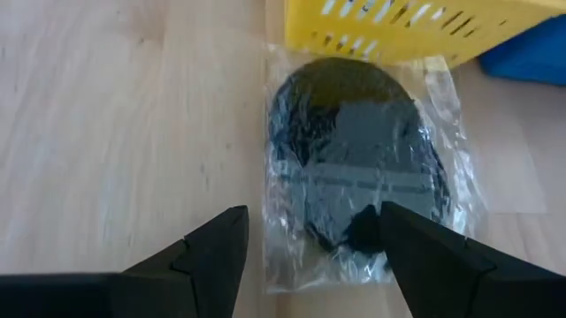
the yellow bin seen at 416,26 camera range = 12 centimetres
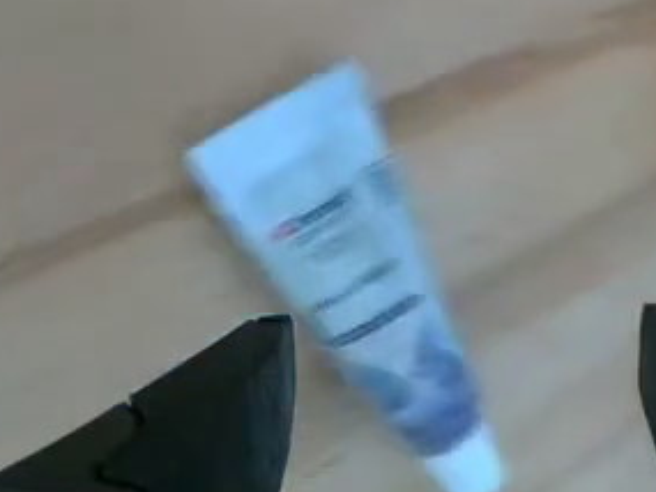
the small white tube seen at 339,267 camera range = 15 centimetres
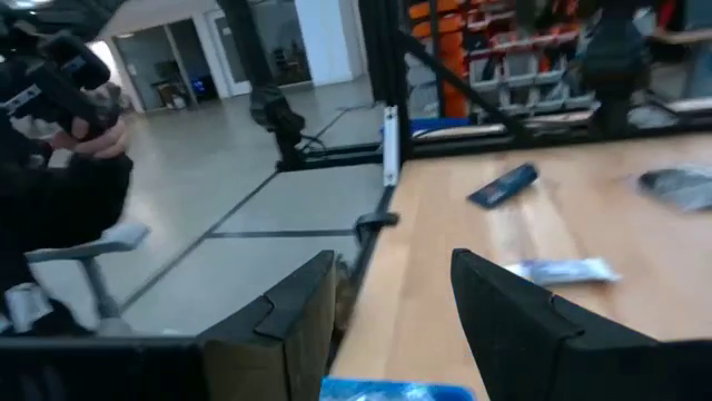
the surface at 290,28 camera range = 516 centimetres
